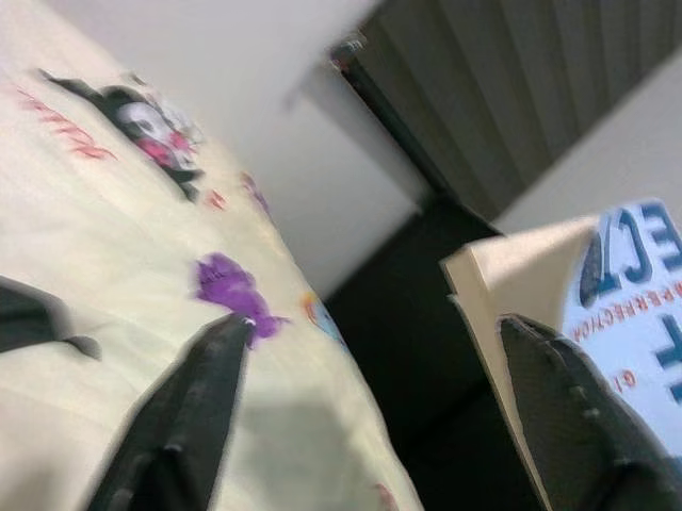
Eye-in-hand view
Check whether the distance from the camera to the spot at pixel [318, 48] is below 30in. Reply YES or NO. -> NO
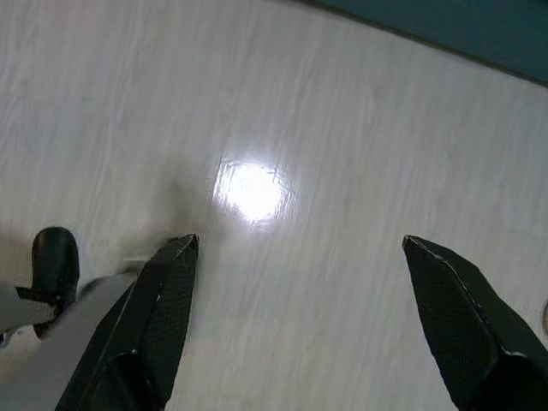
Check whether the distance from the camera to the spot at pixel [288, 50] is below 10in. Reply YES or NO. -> NO
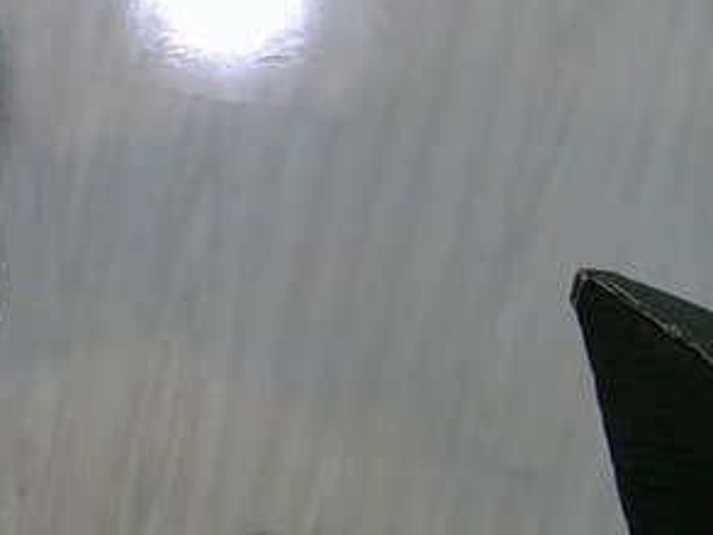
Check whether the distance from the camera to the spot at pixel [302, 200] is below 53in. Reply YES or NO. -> YES
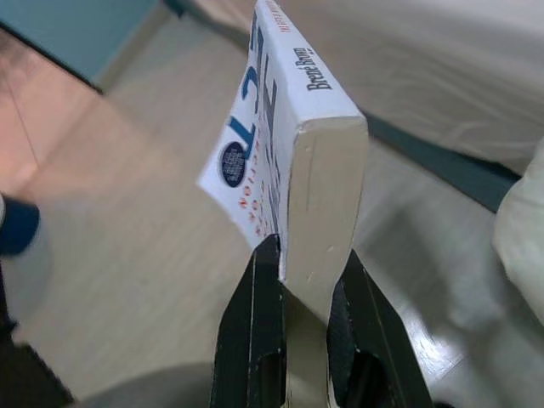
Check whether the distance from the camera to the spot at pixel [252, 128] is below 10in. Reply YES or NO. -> YES
